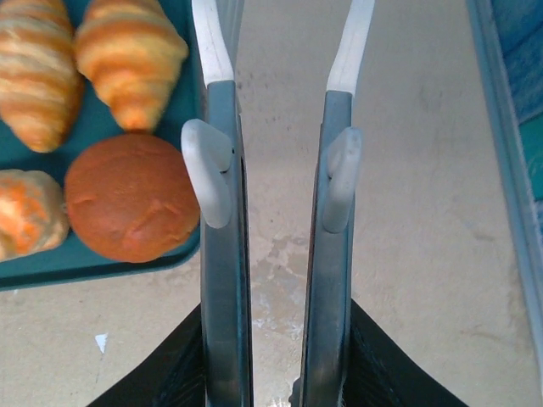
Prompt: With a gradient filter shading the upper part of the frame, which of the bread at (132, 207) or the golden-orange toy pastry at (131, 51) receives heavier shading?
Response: the golden-orange toy pastry

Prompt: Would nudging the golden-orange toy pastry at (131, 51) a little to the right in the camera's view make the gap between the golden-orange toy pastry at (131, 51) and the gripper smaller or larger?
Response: smaller

